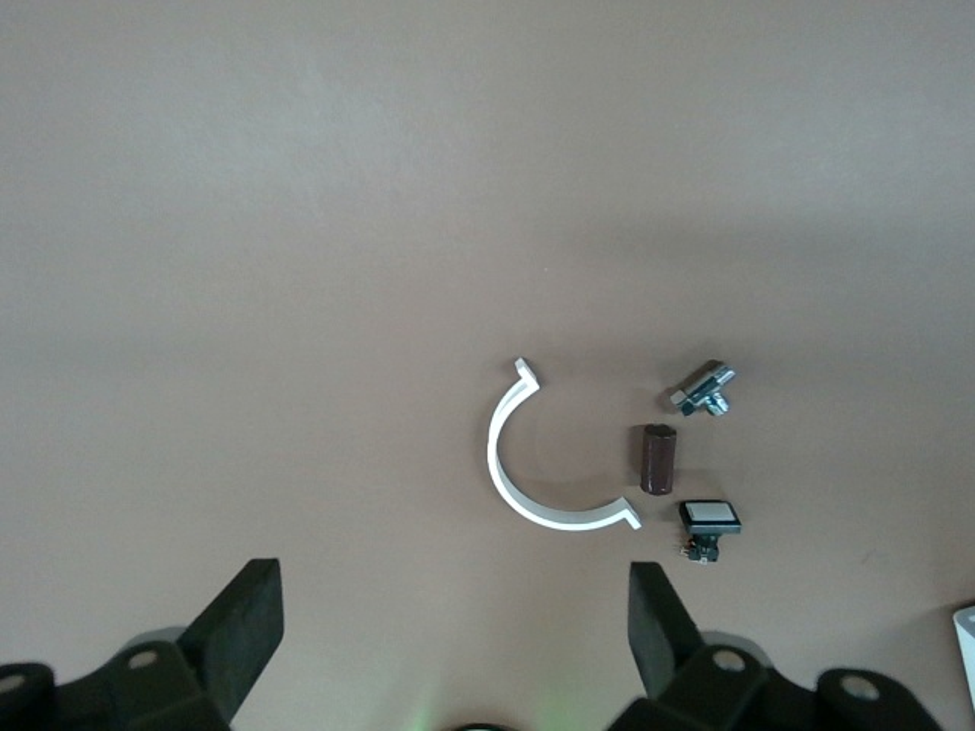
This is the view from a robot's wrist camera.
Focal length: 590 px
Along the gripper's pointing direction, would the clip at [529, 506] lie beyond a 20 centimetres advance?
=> yep
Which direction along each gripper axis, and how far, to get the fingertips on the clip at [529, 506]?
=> 0.045 metres to the right, 0.103 metres down and 0.398 metres forward
